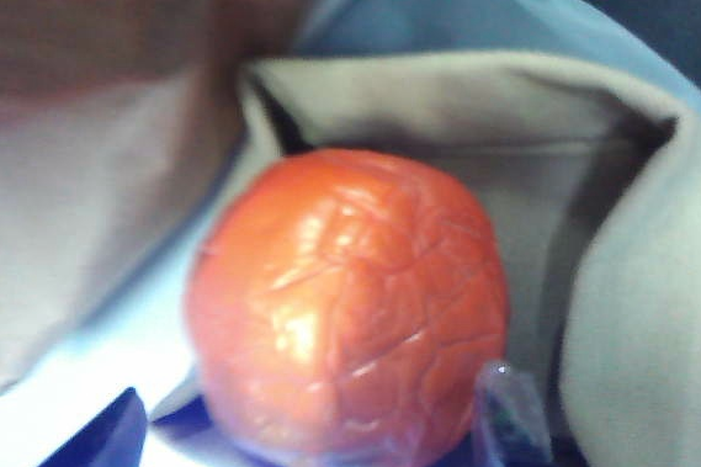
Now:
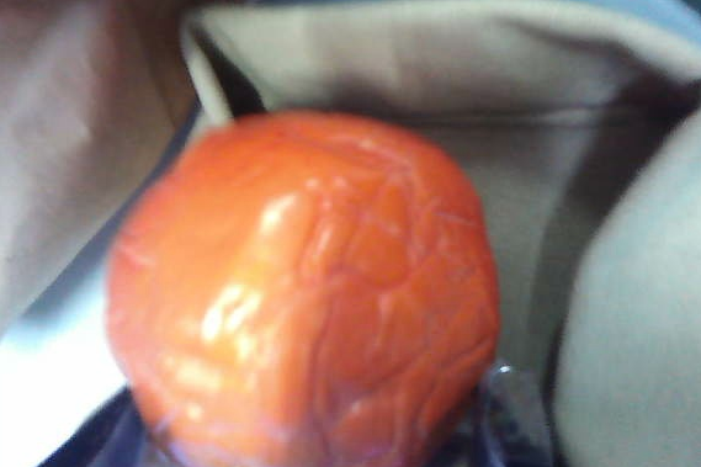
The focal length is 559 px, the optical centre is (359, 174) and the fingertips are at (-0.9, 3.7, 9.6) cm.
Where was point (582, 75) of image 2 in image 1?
[578, 115]
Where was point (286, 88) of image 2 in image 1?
[326, 124]
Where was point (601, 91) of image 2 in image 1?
[595, 127]
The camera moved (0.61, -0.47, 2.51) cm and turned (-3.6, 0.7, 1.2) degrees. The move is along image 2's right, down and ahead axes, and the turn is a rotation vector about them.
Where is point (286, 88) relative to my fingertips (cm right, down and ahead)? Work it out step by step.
In image 1: (326, 124)
Lens distortion: small
With the camera's turn undone = (326, 124) rotated by (3.6, -0.7, -1.2) degrees = (317, 89)
Disparity in x = 317 - 286 = 31 px
Pixels from centre = 317 - 359 = -42 px
Depth = (focal length * move right - pixels from centre * move ahead) / disparity = (559 * 0.61 - (-42) * 2.51) / 31 = (340.99 - (-105.42)) / 31 = 446.41 / 31 = 14.4 cm
Right of the camera = (x - centre x) * depth / focal length = (286 - 359) * 14.4 / 559 = -1.9 cm
Down from the camera = (y - centre y) * depth / focal length = (88 - 174) * 14.4 / 559 = -2.2 cm
Offset = (right, down, depth) - fingertips = (-1.9, -2.2, 14.4) - (-0.9, 3.7, 9.6) = (-1.0, -5.9, 4.8) cm
If I closed now, would that point be between the fingertips? no
